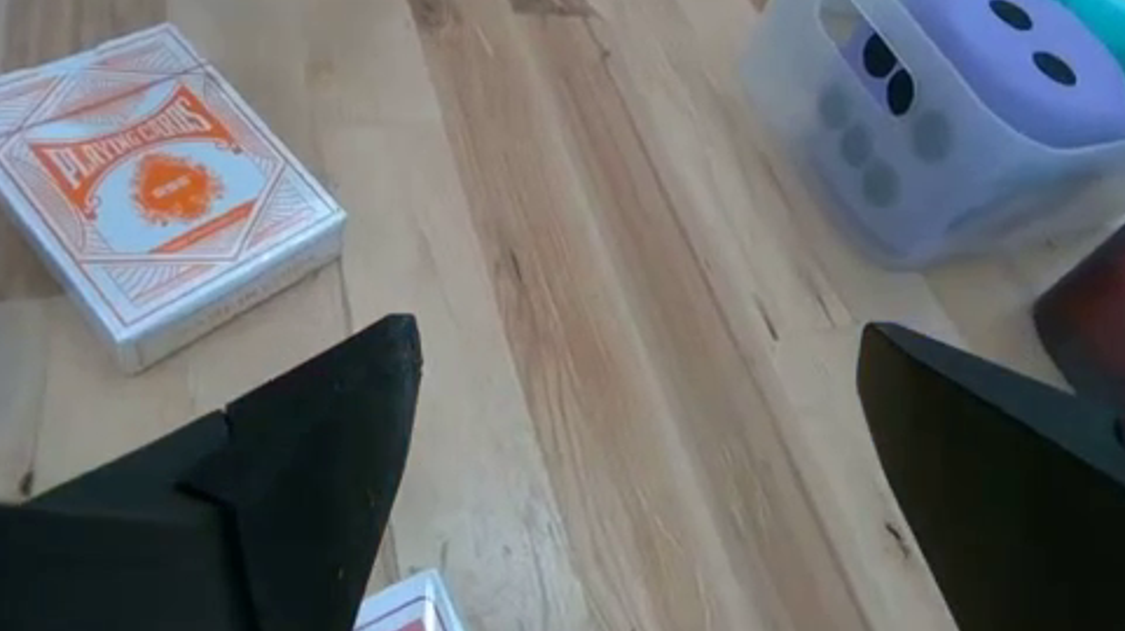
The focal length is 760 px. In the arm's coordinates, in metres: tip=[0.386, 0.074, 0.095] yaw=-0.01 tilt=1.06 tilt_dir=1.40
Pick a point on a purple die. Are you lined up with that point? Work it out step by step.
Purple die: pixel (1030, 57)
Spot straight below the gripper: (494, 557)
Gap right in the picture ~ 0.159 m
Gap up in the picture ~ 0.153 m
Picture right, in the arm's axes = (cos(yaw), sin(yaw)) = (cos(-0.01), sin(-0.01)) = (1.000, -0.010)
Picture up, in the arm's axes = (-sin(yaw), cos(yaw)) = (0.010, 1.000)
Move = gap right * picture right + gap up * picture up = 0.159 * (1.000, -0.010) + 0.153 * (0.010, 1.000) = (0.161, 0.151) m
New position = tip + move = (0.386, 0.074) + (0.161, 0.151) = (0.547, 0.225) m
Length of the move = sqrt(0.161**2 + 0.151**2) = 0.221 m
Lined up (within 0.02 m)? 0.221 >= 0.02, so no
